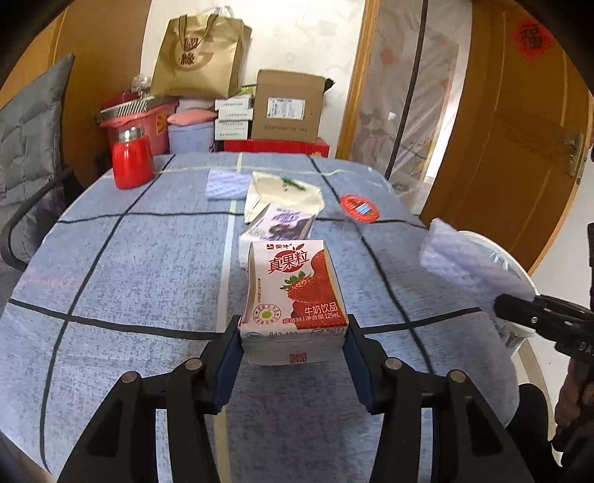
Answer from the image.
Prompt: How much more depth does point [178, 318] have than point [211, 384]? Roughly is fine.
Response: 9 centimeters

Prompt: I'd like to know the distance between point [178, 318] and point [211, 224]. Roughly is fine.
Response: 13 centimeters

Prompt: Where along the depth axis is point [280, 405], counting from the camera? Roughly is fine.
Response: 12 centimeters

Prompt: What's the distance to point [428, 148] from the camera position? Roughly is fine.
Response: 120 centimeters

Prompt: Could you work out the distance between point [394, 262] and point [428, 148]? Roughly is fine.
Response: 144 centimeters

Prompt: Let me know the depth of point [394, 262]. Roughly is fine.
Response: 24 centimeters

